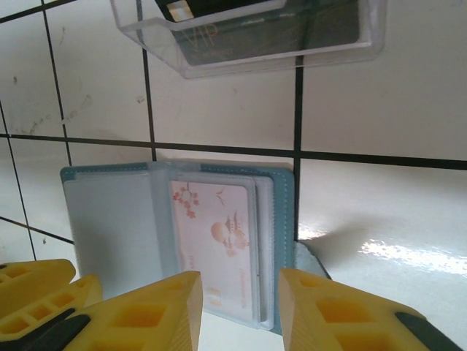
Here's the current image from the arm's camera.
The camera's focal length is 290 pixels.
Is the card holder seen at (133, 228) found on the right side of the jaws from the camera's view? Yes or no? no
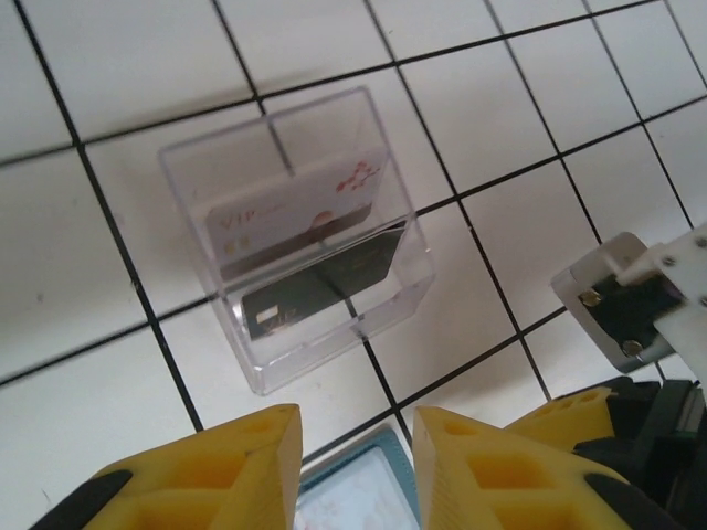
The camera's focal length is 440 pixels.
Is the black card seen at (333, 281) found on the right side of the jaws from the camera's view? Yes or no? no
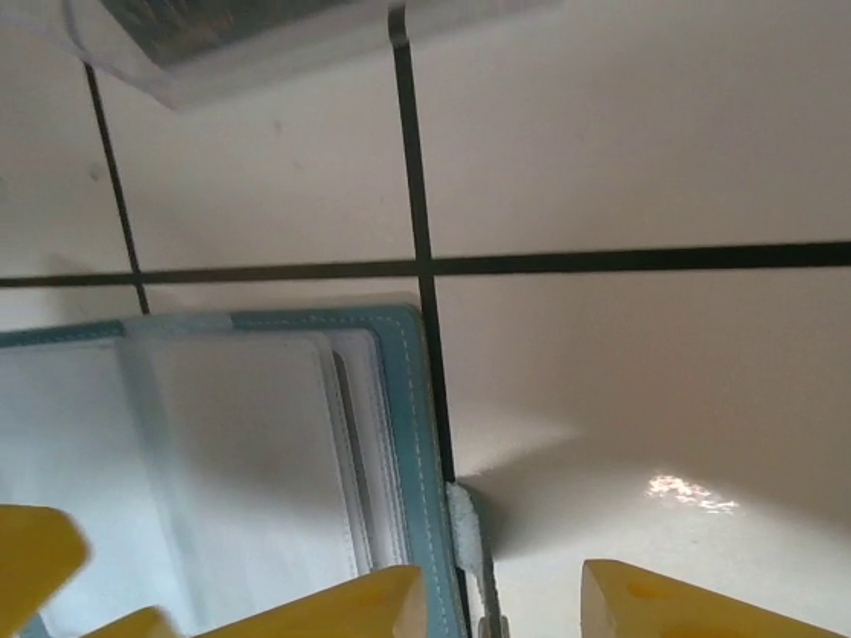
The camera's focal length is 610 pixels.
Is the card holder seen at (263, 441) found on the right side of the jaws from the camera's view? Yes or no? no
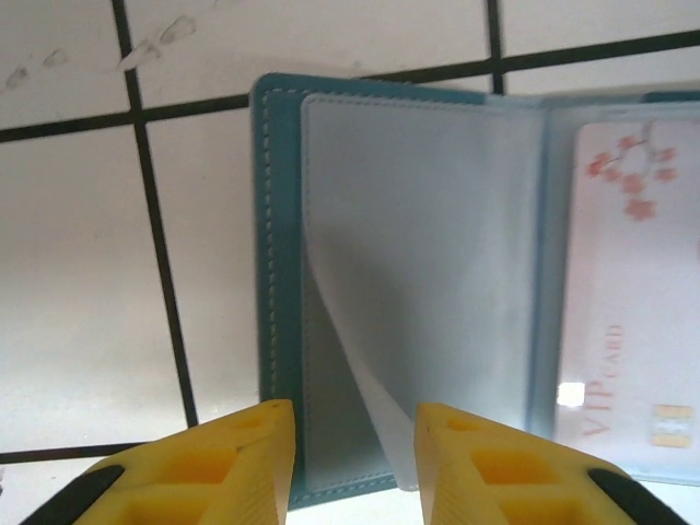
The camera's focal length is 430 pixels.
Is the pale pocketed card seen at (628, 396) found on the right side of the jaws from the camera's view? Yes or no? yes
